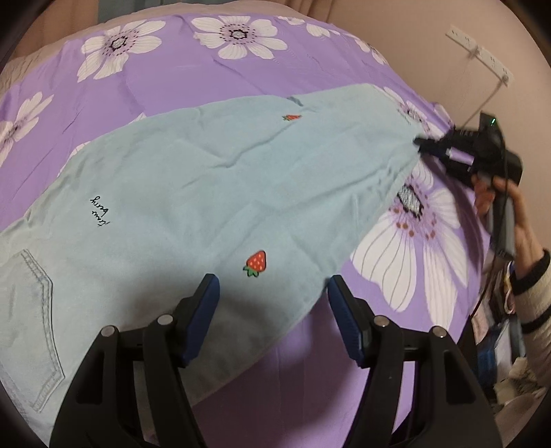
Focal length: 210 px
The range from the camera to the spot at (106, 293) is 93 millimeters.
Depth-wise, the spot at (345, 55) exceeds the spot at (303, 314) by 331 millimeters.
A string stretched from the spot at (210, 392) to the spot at (385, 356) would measure 90 millimeters.
